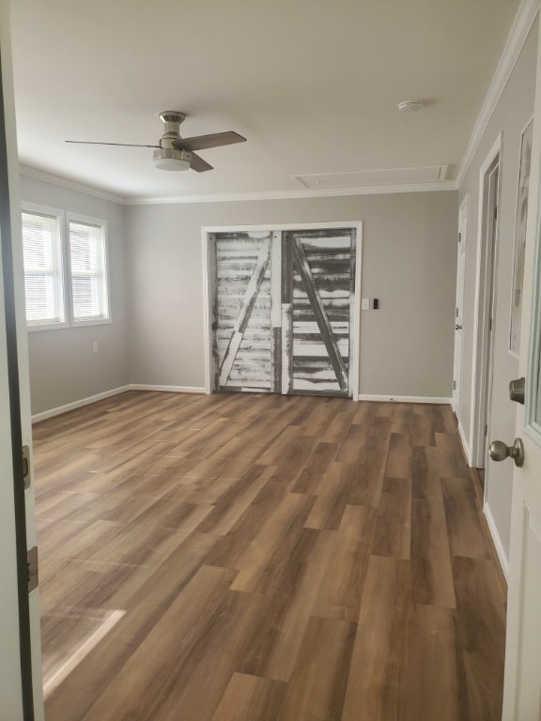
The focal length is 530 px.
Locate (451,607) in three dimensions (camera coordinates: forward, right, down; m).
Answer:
(2.20, 0.75, 1.02)

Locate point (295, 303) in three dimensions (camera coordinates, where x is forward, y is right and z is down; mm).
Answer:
(6422, 301, -687)

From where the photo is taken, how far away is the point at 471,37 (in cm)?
247

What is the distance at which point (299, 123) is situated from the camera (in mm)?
3672

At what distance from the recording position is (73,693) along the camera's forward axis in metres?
1.75

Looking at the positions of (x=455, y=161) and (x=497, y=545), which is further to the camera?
(x=455, y=161)

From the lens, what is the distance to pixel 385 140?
411cm

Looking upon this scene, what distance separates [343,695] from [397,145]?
3874mm

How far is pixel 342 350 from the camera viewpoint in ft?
20.8

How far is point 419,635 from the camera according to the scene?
79.9 inches

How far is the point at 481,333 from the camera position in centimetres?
371

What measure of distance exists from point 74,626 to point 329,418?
365 centimetres

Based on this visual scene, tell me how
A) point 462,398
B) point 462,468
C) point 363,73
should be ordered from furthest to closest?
point 462,398
point 462,468
point 363,73

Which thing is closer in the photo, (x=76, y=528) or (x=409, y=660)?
(x=409, y=660)

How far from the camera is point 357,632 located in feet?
6.73

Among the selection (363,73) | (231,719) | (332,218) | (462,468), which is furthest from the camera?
(332,218)

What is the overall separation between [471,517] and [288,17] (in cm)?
274

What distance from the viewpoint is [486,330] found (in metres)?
3.67

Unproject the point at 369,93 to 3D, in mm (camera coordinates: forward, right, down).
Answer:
(3145, 586, -1581)

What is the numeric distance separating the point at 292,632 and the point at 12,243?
1801 mm

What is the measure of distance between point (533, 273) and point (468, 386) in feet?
11.1

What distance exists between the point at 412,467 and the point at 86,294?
13.6 ft

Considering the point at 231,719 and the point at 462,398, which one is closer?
the point at 231,719
